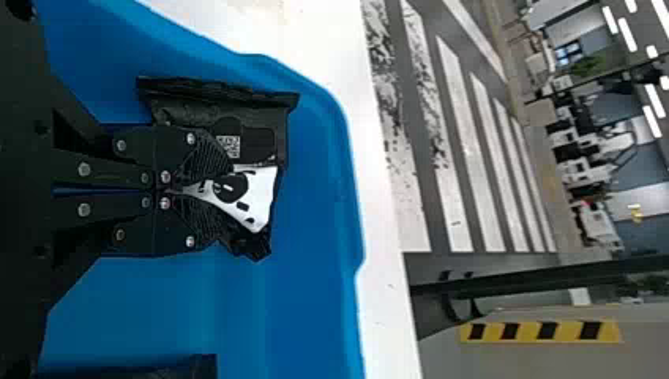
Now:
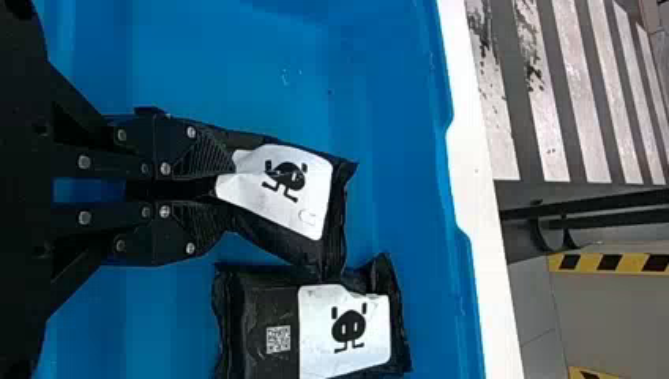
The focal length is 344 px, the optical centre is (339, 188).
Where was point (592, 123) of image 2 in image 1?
[487, 198]
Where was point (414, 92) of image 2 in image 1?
[317, 222]
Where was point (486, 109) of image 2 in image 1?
[399, 184]
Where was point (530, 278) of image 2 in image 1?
[444, 351]
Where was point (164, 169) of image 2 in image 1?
moved
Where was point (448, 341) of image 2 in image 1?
out of view
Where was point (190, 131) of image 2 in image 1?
moved
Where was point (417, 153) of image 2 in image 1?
[319, 299]
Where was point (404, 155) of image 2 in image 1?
[304, 299]
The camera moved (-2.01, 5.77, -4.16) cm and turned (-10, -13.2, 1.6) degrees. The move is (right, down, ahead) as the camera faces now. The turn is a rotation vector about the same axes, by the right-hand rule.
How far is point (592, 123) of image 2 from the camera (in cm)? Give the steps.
In image 1: (487, 198)
Lens distortion: small
Corrected for the turn = (487, 198) rotated by (10, 13.2, -1.6) degrees = (596, 128)
Parallax in y = 128 - 123 = 5 px, too small to triangulate
Depth by eye ≈ 265.4 cm
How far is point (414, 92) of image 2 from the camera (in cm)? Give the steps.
In image 1: (317, 222)
Lens distortion: small
Corrected for the turn = (317, 222) rotated by (10, 13.2, -1.6) degrees = (397, 161)
Parallax in y = 161 - 92 = 69 px
Pixels from centre = 161 - 188 = -27 px
Depth = (focal length · move down - pixels from centre · move ahead) / parallax = (344 · 5.77 - (-27) · (-4.16)) / 69 = (1984.88 - 112.32) / 69 = 1872.56 / 69 = 27.1 cm
